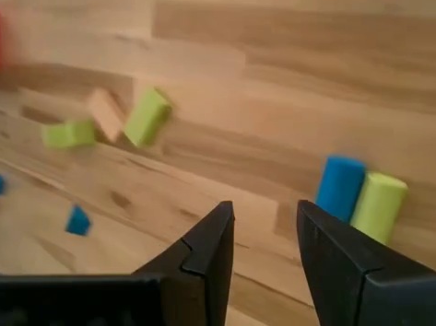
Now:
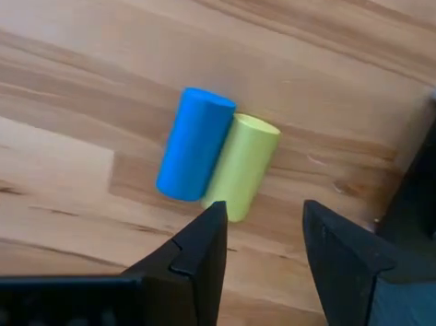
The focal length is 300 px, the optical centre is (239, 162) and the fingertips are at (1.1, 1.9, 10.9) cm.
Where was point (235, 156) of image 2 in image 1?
[367, 204]
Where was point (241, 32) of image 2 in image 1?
[370, 113]
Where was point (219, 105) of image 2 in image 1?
[352, 166]
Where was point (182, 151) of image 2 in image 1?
[326, 201]
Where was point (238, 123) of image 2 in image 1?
[368, 179]
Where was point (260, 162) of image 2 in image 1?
[390, 211]
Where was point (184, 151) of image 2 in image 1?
[328, 201]
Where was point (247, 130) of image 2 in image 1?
[375, 184]
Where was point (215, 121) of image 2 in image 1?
[349, 178]
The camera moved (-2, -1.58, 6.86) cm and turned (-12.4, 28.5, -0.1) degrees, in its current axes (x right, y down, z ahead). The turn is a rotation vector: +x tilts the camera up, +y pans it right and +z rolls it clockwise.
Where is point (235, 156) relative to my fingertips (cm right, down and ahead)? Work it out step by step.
Same point in image 1: (367, 204)
Lens distortion: small
Without the rotation = (367, 204) rotated by (12.4, -28.5, 0.1) degrees = (210, 137)
Parallax in x = 210 − 235 = -25 px
Pixels from centre = 210 − 239 = -29 px
Depth = (focal length × move right − pixels from centre × move ahead) / parallax = (300 × (-2) − (-29) × 6.86) / (-25) = (-600 − (-198.94)) / (-25) = -401.06 / (-25) = 16.0 cm
Right of the camera = (x − centre x) × depth / focal length = (235 − 239) × 16.0 / 300 = -0.2 cm
Down from the camera = (y − centre y) × depth / focal length = (156 − 162) × 16.0 / 300 = -0.3 cm
Offset = (right, down, depth) − fingertips = (-0.2, -0.3, 16.0) − (1.1, 1.9, 10.9) = (-1.3, -2.2, 5.1) cm
Would closing now pinch that exact spot? no
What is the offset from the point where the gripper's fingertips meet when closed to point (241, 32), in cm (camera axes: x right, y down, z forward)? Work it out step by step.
Same point in image 1: (370, 113)
Lens distortion: small
Without the rotation = (370, 113) rotated by (12.4, -28.5, 0.1) degrees = (216, 49)
Parallax in x = 216 − 241 = -25 px
Pixels from centre = 216 − 239 = -23 px
Depth = (focal length × move right − pixels from centre × move ahead) / parallax = (300 × (-2) − (-23) × 6.86) / (-25) = (-600 − (-157.78)) / (-25) = -442.22 / (-25) = 17.7 cm
Right of the camera = (x − centre x) × depth / focal length = (241 − 239) × 17.7 / 300 = 0.1 cm
Down from the camera = (y − centre y) × depth / focal length = (32 − 162) × 17.7 / 300 = -7.7 cm
Offset = (right, down, depth) − fingertips = (0.1, -7.7, 17.7) − (1.1, 1.9, 10.9) = (-1.0, -9.6, 6.8) cm
Would closing now pinch that exact spot? no
